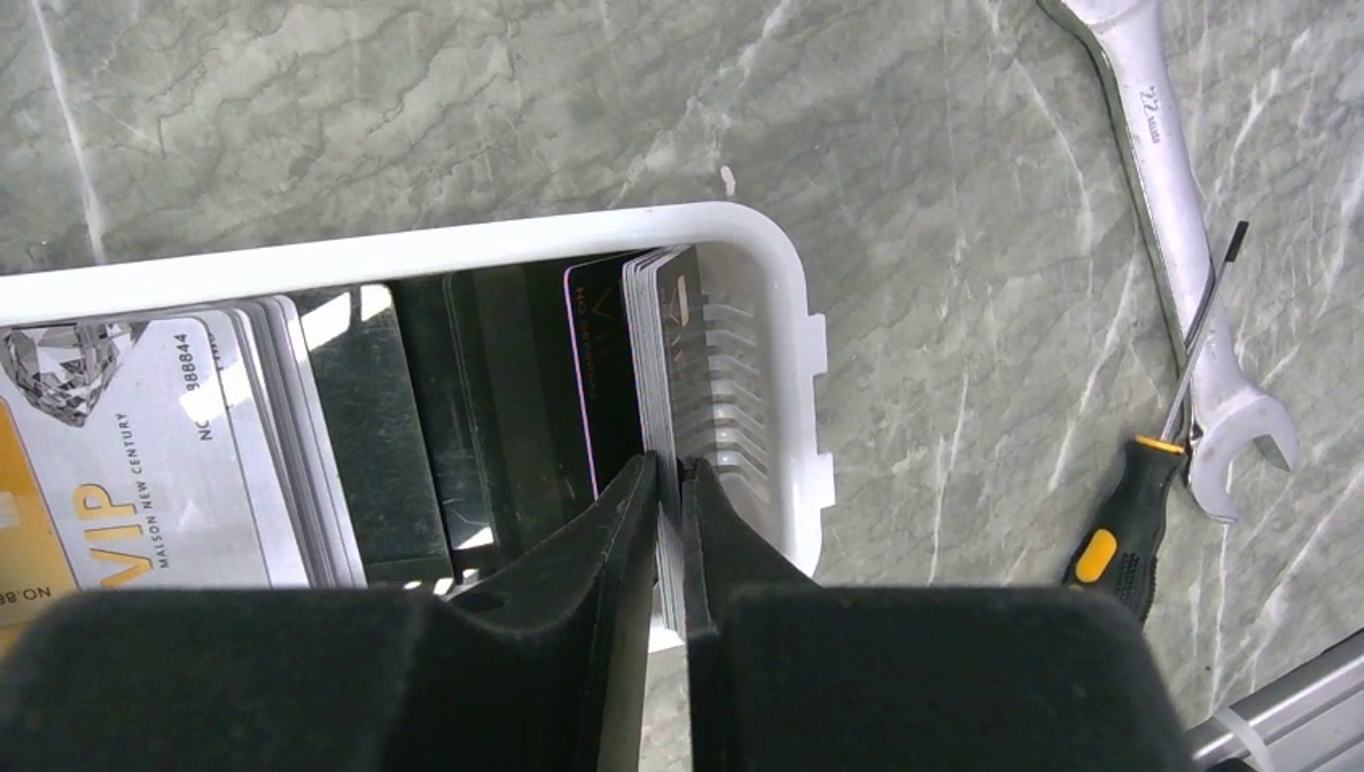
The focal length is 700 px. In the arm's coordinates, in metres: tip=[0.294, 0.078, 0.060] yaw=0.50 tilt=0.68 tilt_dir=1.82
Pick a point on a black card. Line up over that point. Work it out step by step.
Black card: at (603, 370)
Going straight down, the gripper lands at: (648, 429)
Error right in the image ≈ -0.011 m
Error up in the image ≈ 0.015 m
Image right, in the arm's axes = (cos(yaw), sin(yaw)) = (cos(0.50), sin(0.50)) = (0.878, 0.479)
Image up, in the arm's axes = (-sin(yaw), cos(yaw)) = (-0.479, 0.878)
Move = error right × image right + error up × image up = -0.011 × (0.878, 0.479) + 0.015 × (-0.479, 0.878) = (-0.017, 0.008) m
Goal = tip + move = (0.294, 0.078) + (-0.017, 0.008) = (0.277, 0.086) m
Length of the move = √((-0.017)² + 0.008²) = 0.019 m
Lined up before moving (within 0.02 m)? 0.019 < 0.02, so yes
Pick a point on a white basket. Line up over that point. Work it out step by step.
White basket: at (772, 258)
Going straight down, the gripper lands at: (648, 429)
Error right in the image ≈ 0.027 m
Error up in the image ≈ 0.043 m
Image right, in the arm's axes = (cos(yaw), sin(yaw)) = (cos(0.50), sin(0.50)) = (0.878, 0.479)
Image up, in the arm's axes = (-sin(yaw), cos(yaw)) = (-0.479, 0.878)
Move = error right × image right + error up × image up = 0.027 × (0.878, 0.479) + 0.043 × (-0.479, 0.878) = (0.003, 0.051) m
Goal = tip + move = (0.294, 0.078) + (0.003, 0.051) = (0.297, 0.129) m
Length of the move = √(0.003² + 0.051²) = 0.051 m
Lined up before moving (within 0.02 m)? 0.051 ≥ 0.02, so no
